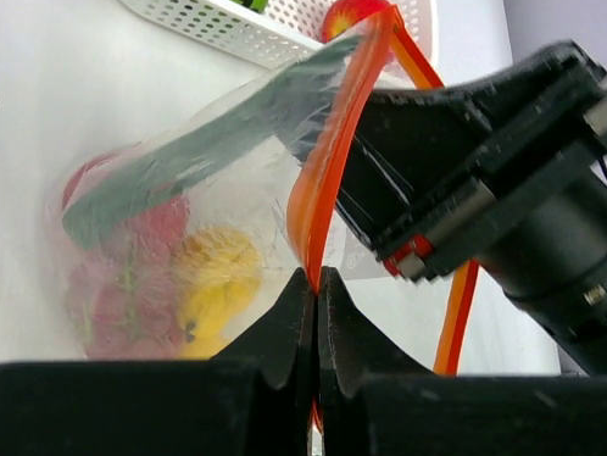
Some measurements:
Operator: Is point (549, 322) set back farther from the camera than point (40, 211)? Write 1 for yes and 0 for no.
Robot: 0
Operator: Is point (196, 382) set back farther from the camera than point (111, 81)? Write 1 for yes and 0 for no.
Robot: 0
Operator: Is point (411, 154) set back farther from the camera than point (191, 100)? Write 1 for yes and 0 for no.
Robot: 0
